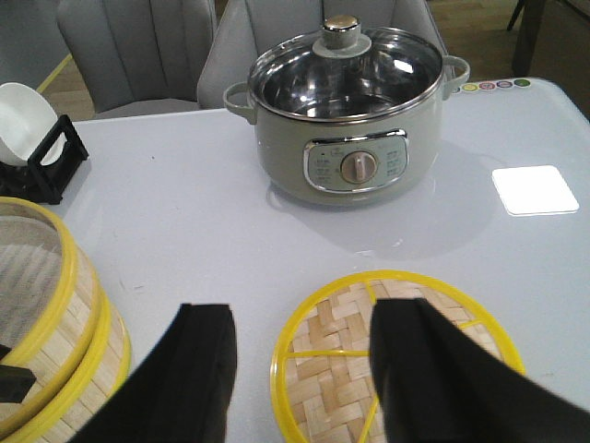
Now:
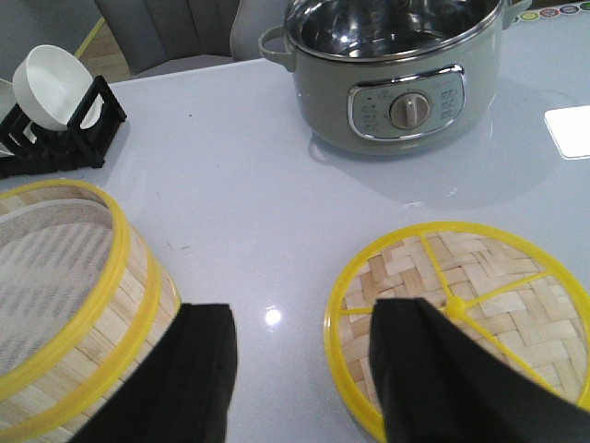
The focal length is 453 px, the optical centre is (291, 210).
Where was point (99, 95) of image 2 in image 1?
[62, 133]
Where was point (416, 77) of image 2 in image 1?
[365, 137]
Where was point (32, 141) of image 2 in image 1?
out of view
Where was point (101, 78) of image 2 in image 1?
[66, 117]
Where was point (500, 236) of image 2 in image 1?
[436, 286]
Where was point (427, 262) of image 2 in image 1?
[370, 308]
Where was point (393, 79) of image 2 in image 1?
[345, 138]
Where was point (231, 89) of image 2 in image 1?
[195, 135]
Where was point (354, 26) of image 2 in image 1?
[312, 86]
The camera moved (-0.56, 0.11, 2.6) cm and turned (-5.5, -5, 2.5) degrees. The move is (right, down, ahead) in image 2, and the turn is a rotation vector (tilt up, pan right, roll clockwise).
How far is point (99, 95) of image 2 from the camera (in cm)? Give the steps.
Match in image 1: (62, 133)
Lens distortion: small
Without the rotation = (62, 133) rotated by (5.5, 5, -2.5) degrees = (102, 100)
Disparity in y = 100 - 95 = 5 px, too small to triangulate
Estimated depth ≈ 67.9 cm
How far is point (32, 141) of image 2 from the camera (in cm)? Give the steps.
Match in image 1: out of view, so can't triangulate
Estimated depth ≈ 70.1 cm
